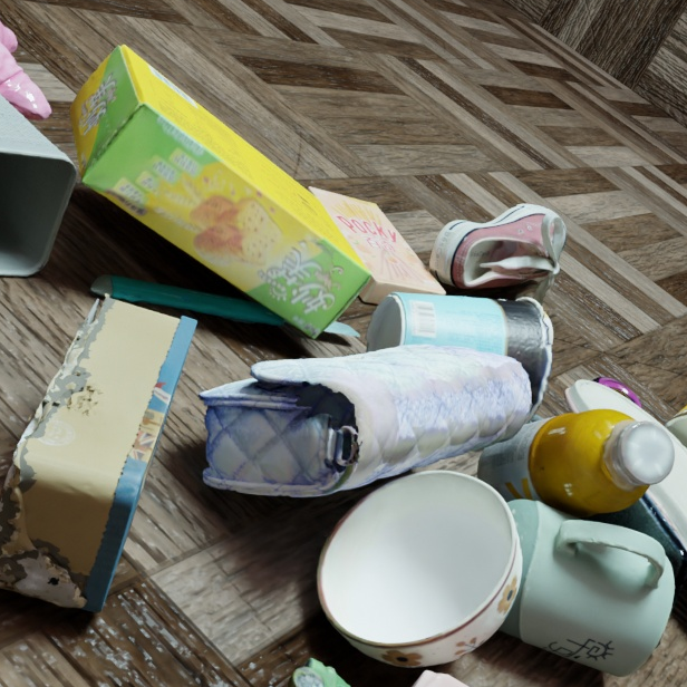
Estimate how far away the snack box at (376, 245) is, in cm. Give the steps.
Opposite edges: (309, 188), (444, 293)
Physical size parallel to the image plane ≈ 16.2 cm
Size in pixels = √((444 − 309)² + (293 − 188)²) = 171 px
Focal length ≈ 1020 px
Distance from the camera = focal length × physical size ÷ size in pixels = 1020 × 16.2 ÷ 171 = 96.6 cm
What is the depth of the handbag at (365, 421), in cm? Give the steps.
Opposite edges: (205, 438), (533, 402)
Physical size parallel to the image plane ≈ 20.4 cm
Size in pixels = √((533 − 205)² + (438 − 402)²) = 330 px
Distance from the camera = focal length × physical size ÷ size in pixels = 1020 × 20.4 ÷ 330 = 63.1 cm
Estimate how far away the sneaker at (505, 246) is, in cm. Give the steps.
Opposite edges: (430, 251), (562, 251)
Physical size parallel to the image plane ≈ 13.4 cm
Size in pixels = 562 − 430 = 132 px
Distance from the camera = focal length × physical size ÷ size in pixels = 1020 × 13.4 ÷ 132 = 103.5 cm
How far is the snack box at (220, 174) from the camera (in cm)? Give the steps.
Opposite edges: (77, 93), (348, 307)
Physical size parallel to the image plane ≈ 25.5 cm
Size in pixels = √((348 − 77)² + (307 − 93)²) = 345 px
Distance from the camera = focal length × physical size ÷ size in pixels = 1020 × 25.5 ÷ 345 = 75.4 cm
